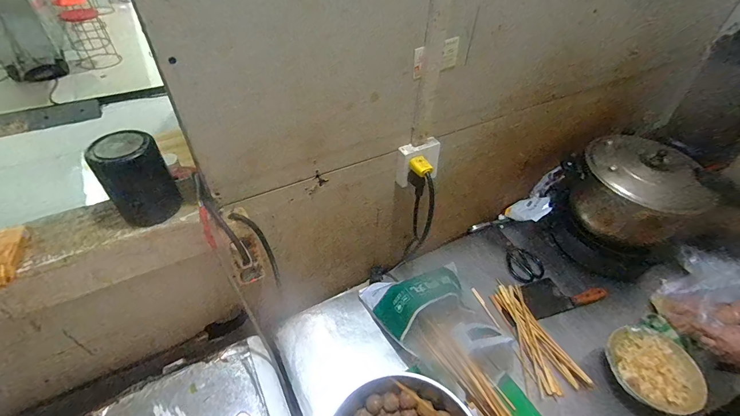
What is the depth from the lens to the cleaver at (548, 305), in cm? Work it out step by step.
Opposite edges: (505, 319), (606, 290)
Real size across the view: about 29.5 cm
Size in pixels = sqrt((606 - 505)^2 + (319 - 290)^2) = 105 px
Focal length: about 350 px
Distance = focal length * real size / size in pixels = 350 * 29.5 / 105 = 98.3 cm
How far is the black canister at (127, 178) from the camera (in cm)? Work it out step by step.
Opposite edges: (111, 133), (157, 224)
Real size across the view: about 15.3 cm
Size in pixels = sqrt((157 - 111)^2 + (224 - 133)^2) = 102 px
Distance = focal length * real size / size in pixels = 350 * 15.3 / 102 = 52.5 cm
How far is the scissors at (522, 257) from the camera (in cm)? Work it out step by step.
Opposite edges: (498, 231), (545, 270)
Real size across the view: about 19.1 cm
Size in pixels = sqrt((545 - 498)^2 + (270 - 231)^2) = 61 px
Distance = focal length * real size / size in pixels = 350 * 19.1 / 61 = 109.6 cm
